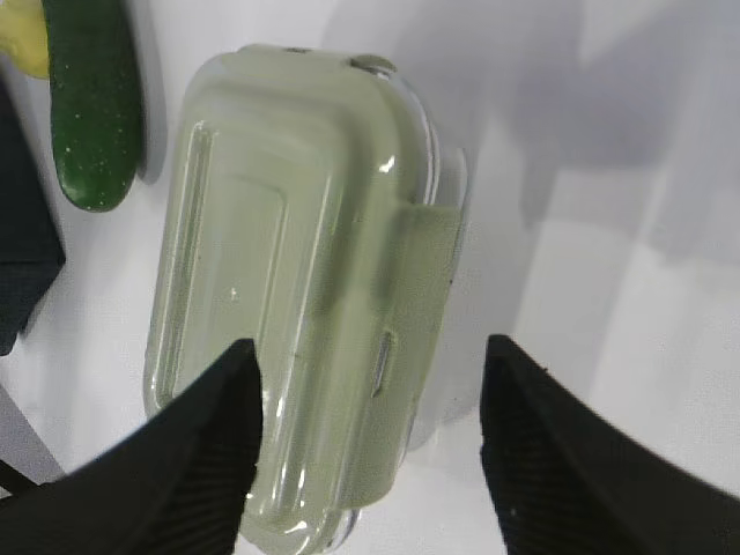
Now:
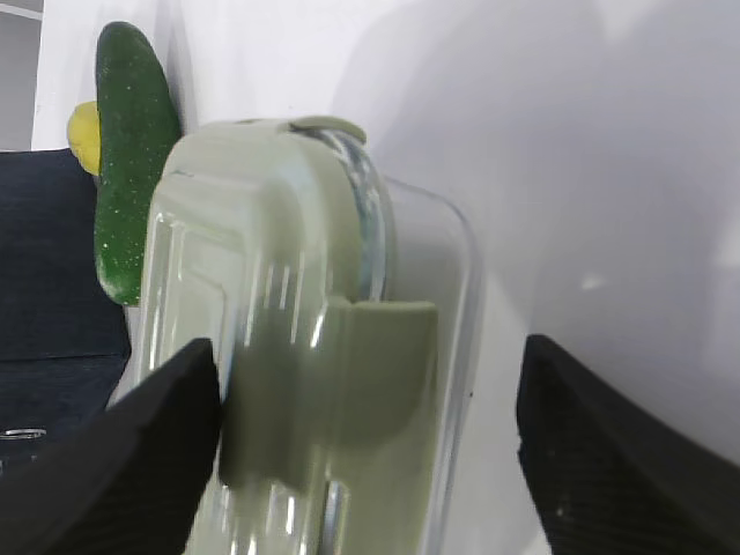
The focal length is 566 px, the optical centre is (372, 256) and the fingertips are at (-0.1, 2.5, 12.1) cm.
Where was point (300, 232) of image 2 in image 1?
[371, 150]
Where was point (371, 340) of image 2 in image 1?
[421, 231]
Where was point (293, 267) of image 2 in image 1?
[364, 176]
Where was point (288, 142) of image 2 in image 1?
[358, 76]
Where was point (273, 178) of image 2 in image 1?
[344, 105]
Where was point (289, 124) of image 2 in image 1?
[350, 59]
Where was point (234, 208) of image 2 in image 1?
[299, 126]
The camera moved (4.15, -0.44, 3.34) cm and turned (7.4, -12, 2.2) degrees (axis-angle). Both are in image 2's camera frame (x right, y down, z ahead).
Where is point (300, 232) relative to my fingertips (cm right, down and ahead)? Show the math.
Same point in image 1: (371, 150)
Lens distortion: small
Without the rotation = (371, 150) rotated by (-7.4, 12, -2.2) degrees = (488, 221)
Parallax in x = 488 − 300 = 188 px
Pixels from centre = 488 − 372 = 116 px
Depth = (focal length × move right − pixels from centre × move ahead) / parallax = (566 × 4.15 − 116 × 3.34) / 188 = (2348.9 − 387.44) / 188 = 1961.46 / 188 = 10.4 cm
Right of the camera = (x − centre x) × depth / focal length = (300 − 372) × 10.4 / 566 = -1.3 cm
Down from the camera = (y − centre y) × depth / focal length = (232 − 256) × 10.4 / 566 = -0.4 cm
Offset = (right, down, depth) − fingertips = (-1.3, -0.4, 10.4) − (-0.1, 2.5, 12.1) = (-1.2, -2.9, -1.7) cm
Between the fingers? no
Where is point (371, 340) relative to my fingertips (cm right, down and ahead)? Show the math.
Same point in image 1: (421, 231)
Lens distortion: small
Without the rotation = (421, 231) rotated by (-7.4, 12, -2.2) degrees = (545, 301)
Parallax in x = 545 − 371 = 174 px
Pixels from centre = 545 − 372 = 173 px
Depth = (focal length × move right − pixels from centre × move ahead) / parallax = (566 × 4.15 − 173 × 3.34) / 174 = (2348.9 − 577.82) / 174 = 1771.08 / 174 = 10.2 cm
Right of the camera = (x − centre x) × depth / focal length = (371 − 372) × 10.2 / 566 = 0.0 cm
Down from the camera = (y − centre y) × depth / focal length = (340 − 256) × 10.2 / 566 = 1.5 cm
Offset = (right, down, depth) − fingertips = (0.0, 1.5, 10.2) − (-0.1, 2.5, 12.1) = (0.1, -1.0, -1.9) cm
Between the fingers? maybe
